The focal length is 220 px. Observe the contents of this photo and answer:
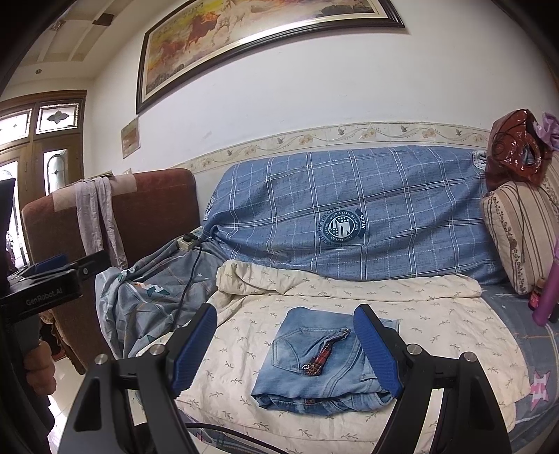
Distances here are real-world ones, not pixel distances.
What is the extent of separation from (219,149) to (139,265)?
0.831 m

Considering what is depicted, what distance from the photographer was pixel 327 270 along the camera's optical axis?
0.671 meters

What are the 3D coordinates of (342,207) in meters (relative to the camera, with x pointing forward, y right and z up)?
(0.695, 0.199, 0.132)

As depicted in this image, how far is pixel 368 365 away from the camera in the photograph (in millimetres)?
284

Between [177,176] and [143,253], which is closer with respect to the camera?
[143,253]

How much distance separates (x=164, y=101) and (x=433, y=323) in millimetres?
1870

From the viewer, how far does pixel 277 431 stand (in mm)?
246

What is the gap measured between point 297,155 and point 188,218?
0.759 m

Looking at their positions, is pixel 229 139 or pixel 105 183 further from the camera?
pixel 229 139

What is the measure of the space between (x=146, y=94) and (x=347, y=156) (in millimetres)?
1629

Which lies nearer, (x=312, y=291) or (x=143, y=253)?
(x=312, y=291)

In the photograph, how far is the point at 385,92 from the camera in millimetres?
738

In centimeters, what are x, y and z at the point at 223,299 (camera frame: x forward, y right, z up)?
(62.1, -18.2, -15.8)

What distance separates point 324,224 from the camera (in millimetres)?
708

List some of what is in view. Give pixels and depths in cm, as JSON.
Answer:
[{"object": "cream quilt", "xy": [437, 314], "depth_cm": 39.5}]

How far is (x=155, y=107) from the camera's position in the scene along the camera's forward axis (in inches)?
45.29

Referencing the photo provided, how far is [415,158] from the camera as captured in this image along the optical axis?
60.1 centimetres

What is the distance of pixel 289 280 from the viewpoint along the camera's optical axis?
68.2 cm
